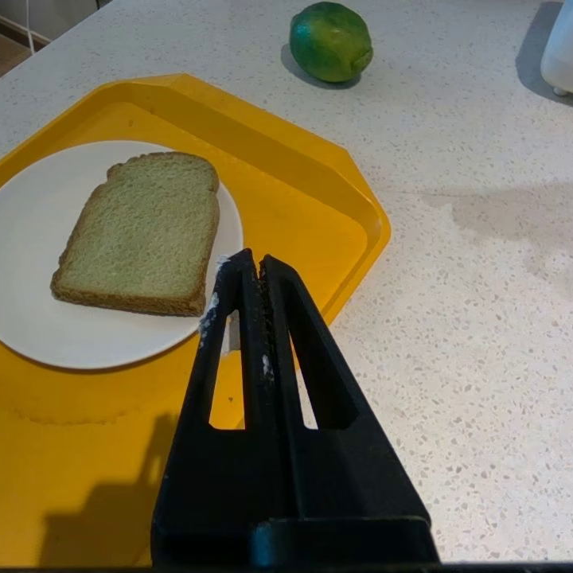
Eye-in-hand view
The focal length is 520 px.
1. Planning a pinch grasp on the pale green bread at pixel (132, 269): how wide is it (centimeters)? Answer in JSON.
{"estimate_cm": 10.0}
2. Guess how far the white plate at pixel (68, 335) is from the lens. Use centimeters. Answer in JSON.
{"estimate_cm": 34.7}
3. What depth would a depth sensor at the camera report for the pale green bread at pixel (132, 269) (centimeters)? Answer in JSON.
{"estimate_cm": 35.1}
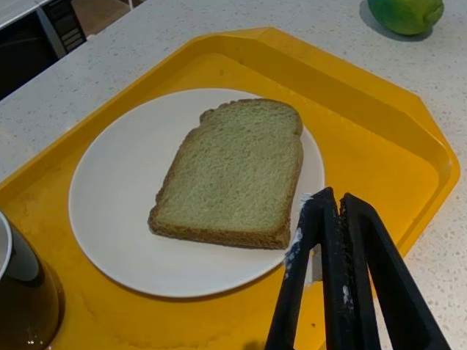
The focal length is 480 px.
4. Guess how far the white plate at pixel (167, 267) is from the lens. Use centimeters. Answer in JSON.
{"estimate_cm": 34.8}
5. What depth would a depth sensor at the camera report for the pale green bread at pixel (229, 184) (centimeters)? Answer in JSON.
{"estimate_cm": 36.3}
